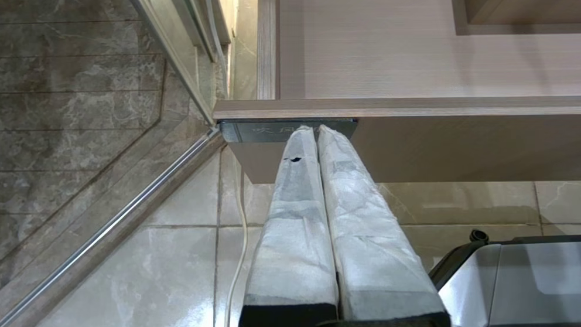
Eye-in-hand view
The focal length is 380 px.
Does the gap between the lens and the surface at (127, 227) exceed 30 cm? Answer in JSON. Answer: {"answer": true}
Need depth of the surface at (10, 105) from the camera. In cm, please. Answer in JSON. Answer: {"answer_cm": 69.0}
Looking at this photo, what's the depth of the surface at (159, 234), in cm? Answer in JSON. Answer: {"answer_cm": 65.7}
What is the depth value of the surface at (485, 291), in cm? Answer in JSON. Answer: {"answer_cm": 42.2}
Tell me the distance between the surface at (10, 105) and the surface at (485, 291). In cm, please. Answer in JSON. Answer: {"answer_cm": 82.8}
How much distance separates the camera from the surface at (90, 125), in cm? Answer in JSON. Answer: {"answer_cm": 68.6}
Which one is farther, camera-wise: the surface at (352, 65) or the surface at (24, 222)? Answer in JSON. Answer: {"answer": "surface at (24, 222)"}
